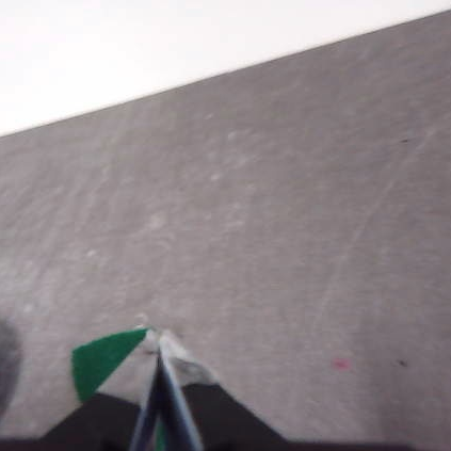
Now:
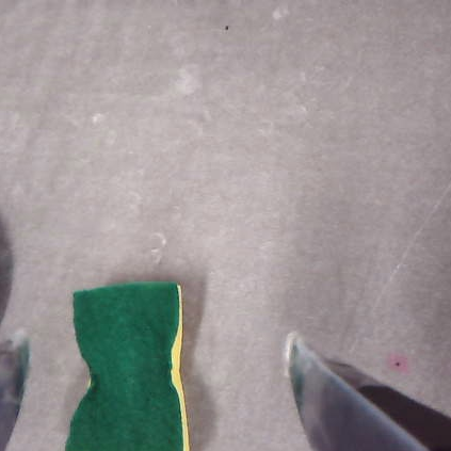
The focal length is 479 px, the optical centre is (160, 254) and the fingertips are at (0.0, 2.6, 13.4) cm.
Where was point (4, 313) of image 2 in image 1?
[13, 396]
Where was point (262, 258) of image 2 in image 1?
[223, 314]
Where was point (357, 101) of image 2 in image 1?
[276, 211]
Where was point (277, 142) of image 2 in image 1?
[224, 243]
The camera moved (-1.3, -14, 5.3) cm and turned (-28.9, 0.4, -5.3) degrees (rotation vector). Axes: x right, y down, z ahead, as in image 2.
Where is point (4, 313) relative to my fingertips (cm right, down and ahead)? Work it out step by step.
Same point in image 1: (13, 396)
Lens distortion: small
Corrected for the turn = (13, 396) rotated by (28.9, -0.4, 5.3) degrees = (10, 135)
Parallax in y = 135 - 313 = -178 px
Pixels from centre = 135 - 254 = -119 px
Depth = (focal length * move down - pixels from centre * move ahead) / parallax = (479 * (-14) - (-119) * 5.3) / (-178) = (-6706 - (-630.7)) / (-178) = -6075.3 / (-178) = 34.1 cm
Right of the camera = (x - centre x) * depth / focal length = (4 - 160) * 34.1 / 479 = -11.1 cm
Down from the camera = (y - centre y) * depth / focal length = (313 - 254) * 34.1 / 479 = 4.2 cm
Offset = (right, down, depth) - fingertips = (-11.1, 4.2, 34.1) - (0.0, 2.6, 13.4) = (-11.1, 1.6, 20.7) cm
Would the fingertips close on that exact spot? no
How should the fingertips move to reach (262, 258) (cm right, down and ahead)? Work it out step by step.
Same point in image 1: (223, 314)
Lens distortion: small
Corrected for the turn = (223, 314) rotated by (28.9, -0.4, 5.3) degrees = (229, 69)
Parallax in y = 69 - 258 = -189 px
Pixels from centre = 69 - 254 = -185 px
Depth = (focal length * move down - pixels from centre * move ahead) / parallax = (479 * (-14) - (-185) * 5.3) / (-189) = (-6706 - (-980.5)) / (-189) = -5725.5 / (-189) = 30.3 cm
Right of the camera = (x - centre x) * depth / focal length = (262 - 160) * 30.3 / 479 = 6.5 cm
Down from the camera = (y - centre y) * depth / focal length = (258 - 254) * 30.3 / 479 = 0.3 cm
Offset = (right, down, depth) - fingertips = (6.5, 0.3, 30.3) - (0.0, 2.6, 13.4) = (6.5, -2.3, 16.9) cm
Would the fingertips close on that exact spot? no
